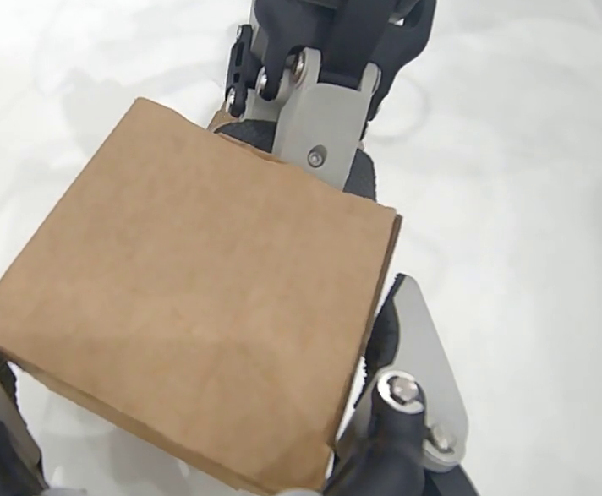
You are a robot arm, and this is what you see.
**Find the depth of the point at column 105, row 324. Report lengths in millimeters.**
77

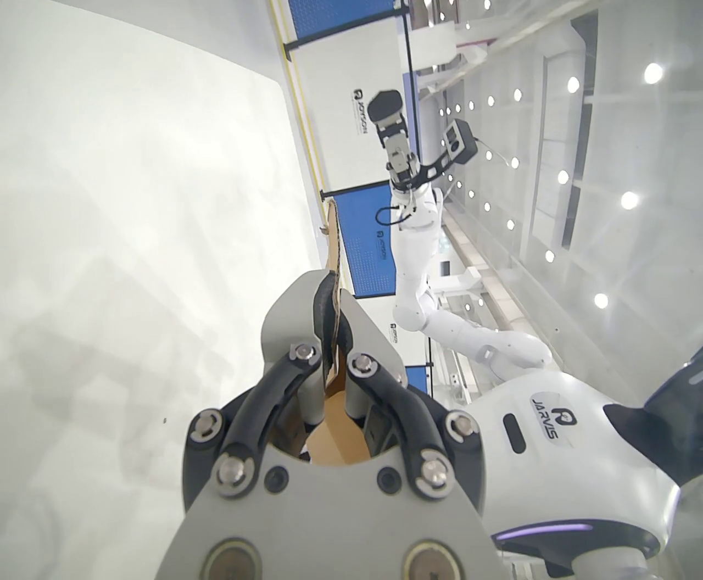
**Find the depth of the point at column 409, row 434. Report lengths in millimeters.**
67

